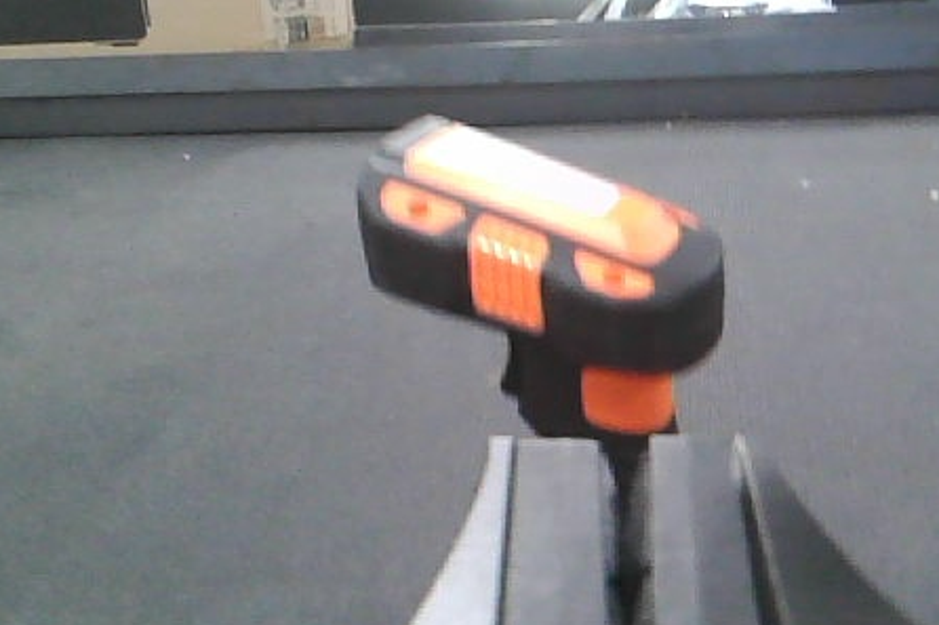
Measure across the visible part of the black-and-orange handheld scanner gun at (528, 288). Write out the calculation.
True size ≈ 10.1 cm
Edge pixels: (360, 225), (705, 355)
Size in pixels = √((705 - 360)² + (355 - 225)²) = 369 px
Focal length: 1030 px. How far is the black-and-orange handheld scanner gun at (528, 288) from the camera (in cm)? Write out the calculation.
Distance = focal length · true size / size in pixels = 1030 · 10.1 / 369 = 28.2 cm
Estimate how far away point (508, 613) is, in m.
0.088
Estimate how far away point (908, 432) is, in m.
0.481
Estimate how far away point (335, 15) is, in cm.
119.2
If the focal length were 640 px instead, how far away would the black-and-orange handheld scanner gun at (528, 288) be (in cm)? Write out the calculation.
Distance = focal length · true size / size in pixels = 640 · 10.1 / 369 = 17.5 cm
